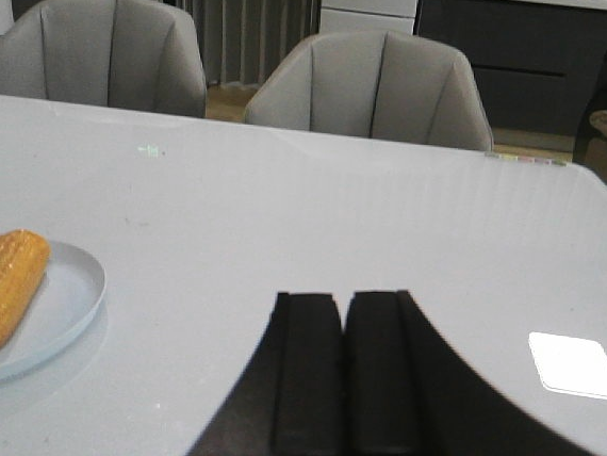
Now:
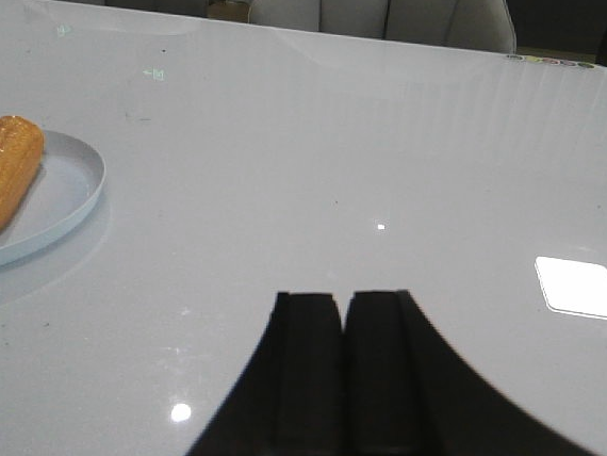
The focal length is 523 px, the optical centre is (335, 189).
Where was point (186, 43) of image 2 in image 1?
[185, 145]
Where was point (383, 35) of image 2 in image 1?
[370, 132]
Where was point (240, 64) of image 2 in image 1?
[235, 165]
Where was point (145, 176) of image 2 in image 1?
[143, 283]
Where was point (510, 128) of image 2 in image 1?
[489, 228]
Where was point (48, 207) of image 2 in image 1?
[50, 317]
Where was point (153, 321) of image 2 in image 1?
[148, 437]
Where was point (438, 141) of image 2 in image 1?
[421, 242]
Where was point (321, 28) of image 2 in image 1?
[311, 125]
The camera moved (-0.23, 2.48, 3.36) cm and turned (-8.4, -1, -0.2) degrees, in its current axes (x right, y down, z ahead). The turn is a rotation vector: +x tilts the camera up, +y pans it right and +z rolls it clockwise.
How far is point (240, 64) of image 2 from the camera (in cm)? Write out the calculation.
Same point in image 1: (235, 165)
Lens distortion: small
With the camera's turn undone = (235, 165) rotated by (8.4, 1, 0.2) degrees = (243, 87)
Disparity in y = 87 - 64 = 23 px
Pixels from centre = 87 - 189 = -102 px
Depth = (focal length · move down - pixels from centre · move ahead) / disparity = (523 · 2.48 - (-102) · 3.36) / 23 = (1297.04 - (-342.72)) / 23 = 1639.76 / 23 = 71.3 cm
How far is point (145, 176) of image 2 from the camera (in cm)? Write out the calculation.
Same point in image 1: (143, 283)
Lens distortion: small
With the camera's turn undone = (143, 283) rotated by (8.4, 1, 0.2) degrees = (156, 204)
Disparity in y = 204 - 176 = 28 px
Pixels from centre = 204 - 189 = 15 px
Depth = (focal length · move down - pixels from centre · move ahead) / disparity = (523 · 2.48 - 15 · 3.36) / 28 = (1297.04 - 50.4) / 28 = 1246.64 / 28 = 44.5 cm
